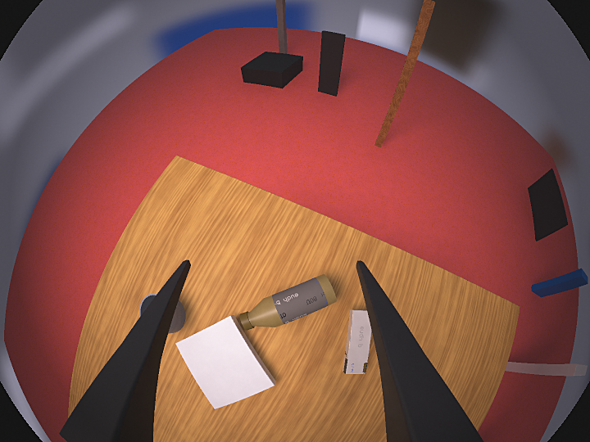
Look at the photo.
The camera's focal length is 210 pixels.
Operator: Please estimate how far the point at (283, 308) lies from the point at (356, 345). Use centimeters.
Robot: 14
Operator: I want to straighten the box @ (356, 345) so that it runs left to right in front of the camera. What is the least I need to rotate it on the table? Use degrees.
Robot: 83
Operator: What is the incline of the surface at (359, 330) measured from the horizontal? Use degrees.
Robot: 0
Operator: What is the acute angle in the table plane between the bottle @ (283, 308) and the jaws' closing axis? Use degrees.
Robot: 22
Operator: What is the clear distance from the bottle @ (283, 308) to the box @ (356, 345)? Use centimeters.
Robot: 3
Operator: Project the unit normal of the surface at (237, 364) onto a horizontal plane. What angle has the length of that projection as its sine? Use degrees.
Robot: 0
